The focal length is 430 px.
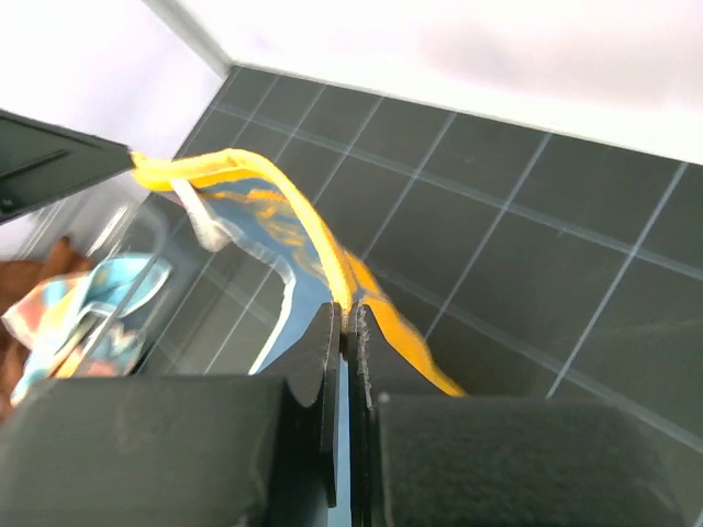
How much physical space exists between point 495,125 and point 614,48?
0.133 metres

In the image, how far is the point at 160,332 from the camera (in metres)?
0.556

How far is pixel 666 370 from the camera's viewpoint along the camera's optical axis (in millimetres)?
291

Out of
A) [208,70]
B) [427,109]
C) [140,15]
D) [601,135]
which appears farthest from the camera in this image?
[208,70]

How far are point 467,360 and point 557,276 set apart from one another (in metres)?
0.101

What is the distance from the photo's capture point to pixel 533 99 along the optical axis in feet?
1.308

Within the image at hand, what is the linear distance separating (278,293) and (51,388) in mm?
454

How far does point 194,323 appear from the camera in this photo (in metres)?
0.532

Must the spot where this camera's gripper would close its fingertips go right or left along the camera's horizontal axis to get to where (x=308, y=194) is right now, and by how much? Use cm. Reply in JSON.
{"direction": "left", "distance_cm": 5.2}

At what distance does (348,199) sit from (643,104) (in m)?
0.282

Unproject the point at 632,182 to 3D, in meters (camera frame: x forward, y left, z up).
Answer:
(0.346, -0.227, 0.065)

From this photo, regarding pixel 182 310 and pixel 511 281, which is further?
pixel 182 310

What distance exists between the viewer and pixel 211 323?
51.8 cm

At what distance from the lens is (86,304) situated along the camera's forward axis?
0.581m

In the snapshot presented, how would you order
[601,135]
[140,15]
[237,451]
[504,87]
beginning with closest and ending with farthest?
[237,451], [601,135], [504,87], [140,15]

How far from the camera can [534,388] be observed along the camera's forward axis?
0.327 metres

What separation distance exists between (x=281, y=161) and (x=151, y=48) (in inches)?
12.59

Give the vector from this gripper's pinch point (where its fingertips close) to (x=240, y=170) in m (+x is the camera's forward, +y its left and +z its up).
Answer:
(0.078, 0.057, 0.067)

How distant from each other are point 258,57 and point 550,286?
1.828 ft

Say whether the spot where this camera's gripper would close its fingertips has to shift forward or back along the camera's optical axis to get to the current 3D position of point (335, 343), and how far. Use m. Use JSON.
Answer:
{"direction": "back", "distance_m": 0.042}

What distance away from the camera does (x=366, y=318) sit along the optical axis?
128mm

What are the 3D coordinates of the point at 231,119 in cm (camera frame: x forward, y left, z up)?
(66.2, 18.8, 22.2)

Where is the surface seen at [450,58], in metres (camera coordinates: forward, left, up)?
(0.414, -0.095, 0.198)

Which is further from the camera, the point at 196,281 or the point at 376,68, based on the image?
the point at 196,281

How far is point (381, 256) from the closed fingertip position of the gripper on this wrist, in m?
0.290

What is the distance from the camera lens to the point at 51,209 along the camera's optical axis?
2.119 ft

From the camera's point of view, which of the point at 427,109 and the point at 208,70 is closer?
the point at 427,109
